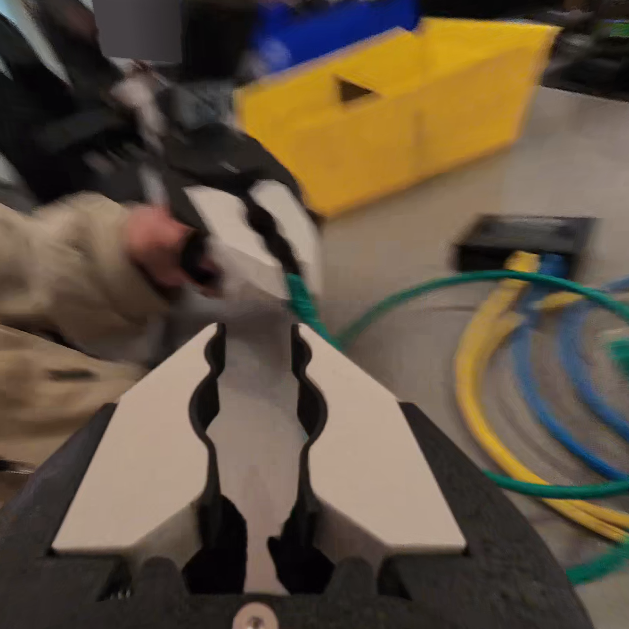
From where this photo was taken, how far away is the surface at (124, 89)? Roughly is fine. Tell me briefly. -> It's about 46 in away.
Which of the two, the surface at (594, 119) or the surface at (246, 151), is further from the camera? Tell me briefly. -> The surface at (594, 119) is the more distant one.
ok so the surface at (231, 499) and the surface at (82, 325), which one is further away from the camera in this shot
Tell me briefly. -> The surface at (82, 325), I'd say.
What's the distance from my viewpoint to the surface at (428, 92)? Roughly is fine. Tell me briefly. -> Around 17 in.
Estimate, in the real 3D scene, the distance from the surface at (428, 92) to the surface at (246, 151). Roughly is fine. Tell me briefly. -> Looks like 10 in.
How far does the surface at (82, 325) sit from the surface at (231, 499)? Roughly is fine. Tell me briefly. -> I get 9 in.
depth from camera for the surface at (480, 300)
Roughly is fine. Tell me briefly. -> About 13 in from the camera.
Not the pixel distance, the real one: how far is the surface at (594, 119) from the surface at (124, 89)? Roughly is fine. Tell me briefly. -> Around 47 in.
